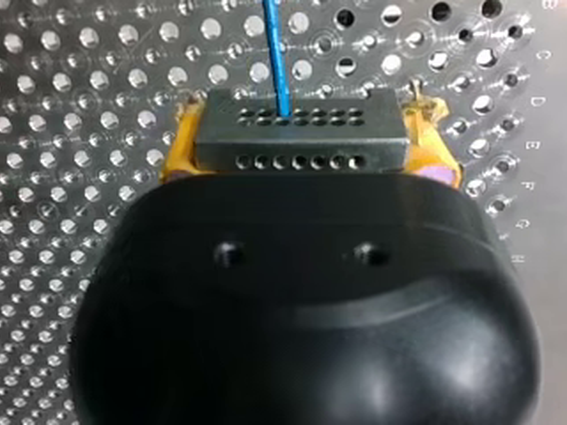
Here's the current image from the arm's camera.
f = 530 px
Point [355, 303] is how far from the camera? In centimeters, please.
7.0 centimetres.
Length of the straight line joining point [71, 262] and the grey perforated connector @ [300, 121]? In centimeters, please.
23.7 centimetres.
Which is the closer of the two, point [114, 192] or the grey perforated connector @ [300, 121]?
The grey perforated connector @ [300, 121].
Tell me the distance from the viewpoint to point [20, 29]. In centimeters, please.
25.7 centimetres.
Please compare point [422, 252] and point [57, 151] and say which is nearer to the camera.
Point [422, 252].
